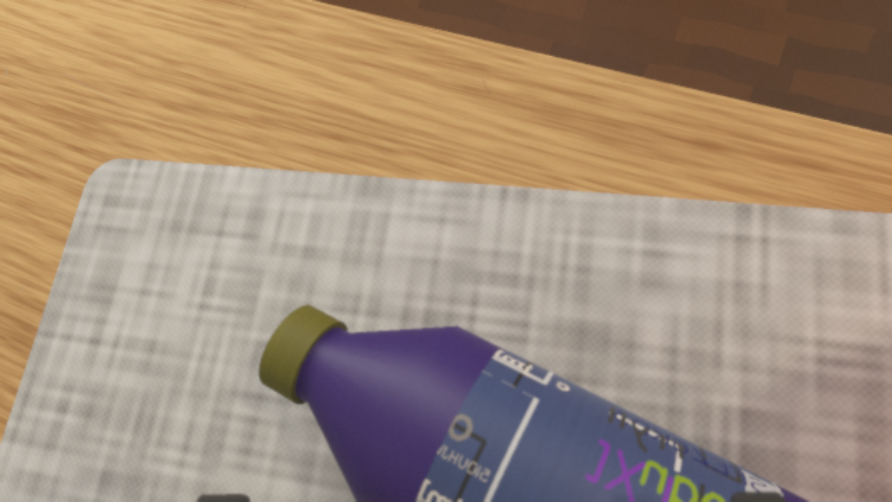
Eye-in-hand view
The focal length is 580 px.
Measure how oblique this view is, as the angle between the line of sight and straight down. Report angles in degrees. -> ~19 deg
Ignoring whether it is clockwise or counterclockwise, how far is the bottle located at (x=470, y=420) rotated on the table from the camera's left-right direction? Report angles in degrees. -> ~28 deg
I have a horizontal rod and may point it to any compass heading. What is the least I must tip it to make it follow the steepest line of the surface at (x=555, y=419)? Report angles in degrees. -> ~38 deg
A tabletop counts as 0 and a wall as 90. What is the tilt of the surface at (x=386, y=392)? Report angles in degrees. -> ~30 deg
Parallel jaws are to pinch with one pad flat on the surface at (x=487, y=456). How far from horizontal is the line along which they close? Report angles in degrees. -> ~83 deg
